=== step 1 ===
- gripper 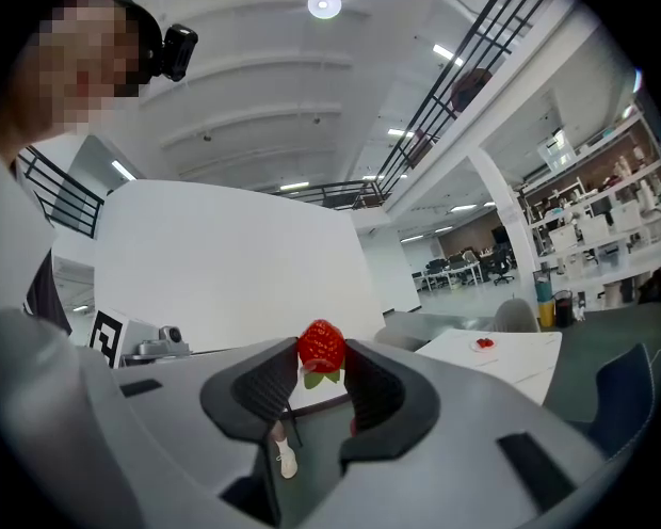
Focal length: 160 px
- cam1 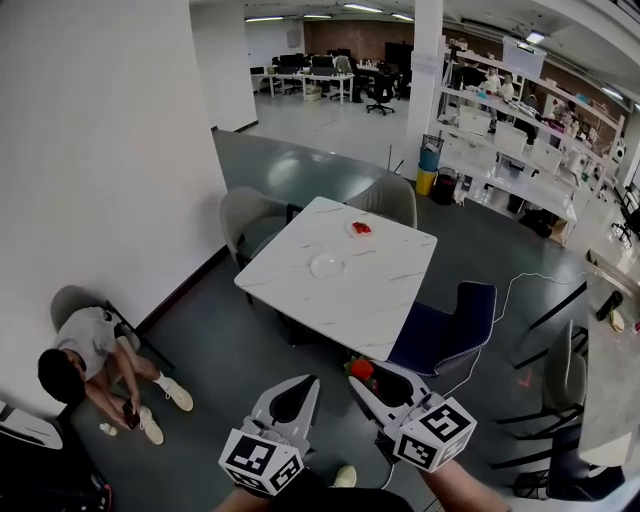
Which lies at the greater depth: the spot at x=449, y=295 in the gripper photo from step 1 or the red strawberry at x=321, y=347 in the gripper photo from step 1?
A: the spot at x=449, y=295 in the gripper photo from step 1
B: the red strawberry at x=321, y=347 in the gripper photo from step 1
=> A
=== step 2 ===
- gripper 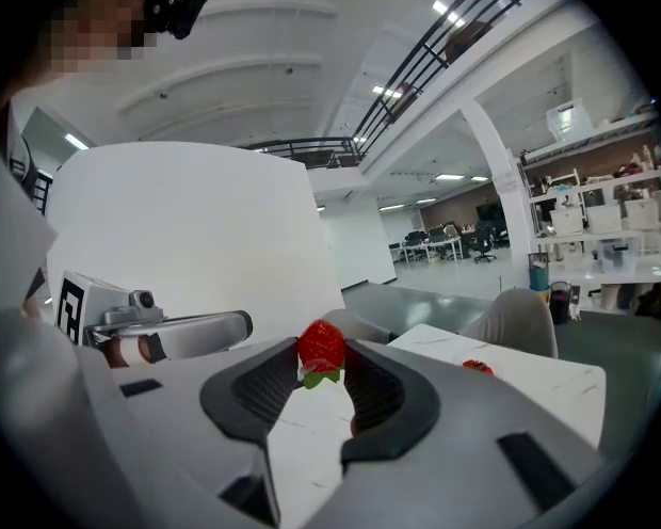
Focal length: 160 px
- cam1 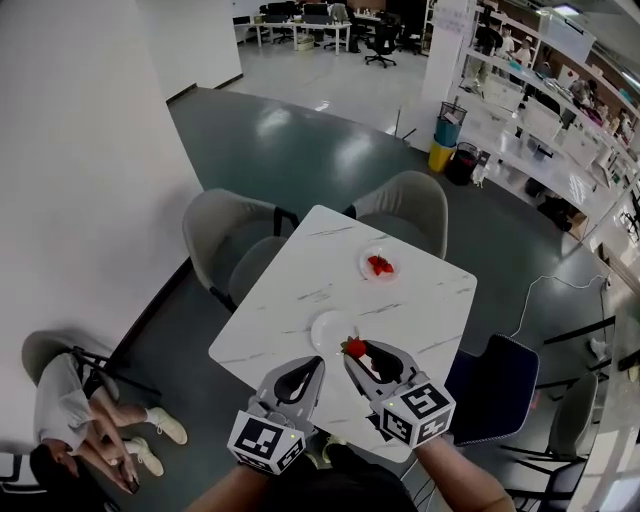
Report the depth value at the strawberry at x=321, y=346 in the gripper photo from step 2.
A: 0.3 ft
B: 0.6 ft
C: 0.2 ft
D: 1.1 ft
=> A
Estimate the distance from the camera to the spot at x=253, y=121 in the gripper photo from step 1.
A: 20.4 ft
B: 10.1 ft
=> B
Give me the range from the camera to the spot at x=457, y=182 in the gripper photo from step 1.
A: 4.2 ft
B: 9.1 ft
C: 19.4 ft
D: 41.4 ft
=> B
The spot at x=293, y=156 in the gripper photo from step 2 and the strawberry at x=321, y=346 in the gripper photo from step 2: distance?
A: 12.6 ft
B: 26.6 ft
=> A
